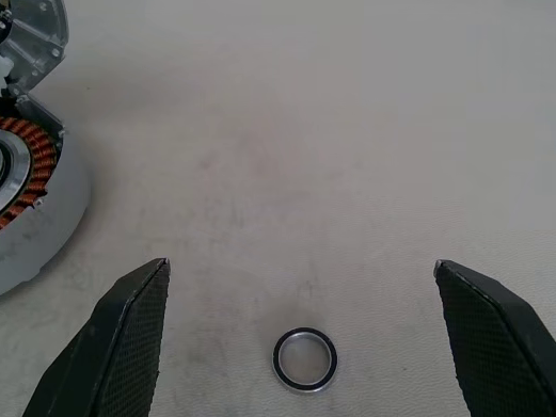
In this image, which is closer: point (x=252, y=338) or point (x=265, y=159)?
point (x=252, y=338)
Does the camera see point (x=401, y=227) at a greater distance than point (x=263, y=350)? Yes or no?
yes
Checking: how far is point (x=239, y=332) from my camera right now?
13.3 centimetres
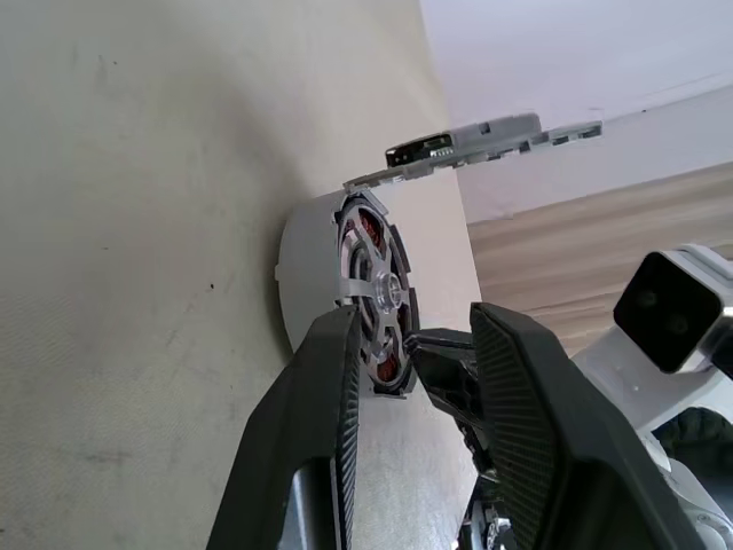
In this image, which is closer: point (x=391, y=413) or point (x=170, y=447)?
point (x=170, y=447)
Does the camera see point (x=94, y=55) at a greater distance than point (x=309, y=63)? Yes or no?
no
Checking: how far is point (x=21, y=526) from my camera right now?
8.4 centimetres
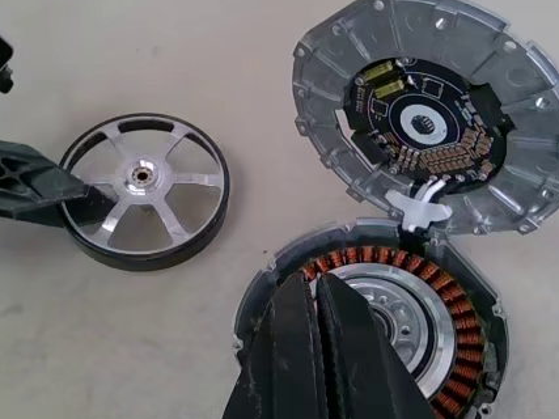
In this image, which is closer: point (x=465, y=279) or point (x=11, y=355)?
point (x=465, y=279)
Does the camera see point (x=306, y=388) at a greater distance than point (x=252, y=161)? Yes or no?
no
Checking: how far is point (x=498, y=400) from my camera right now?
17.4 centimetres
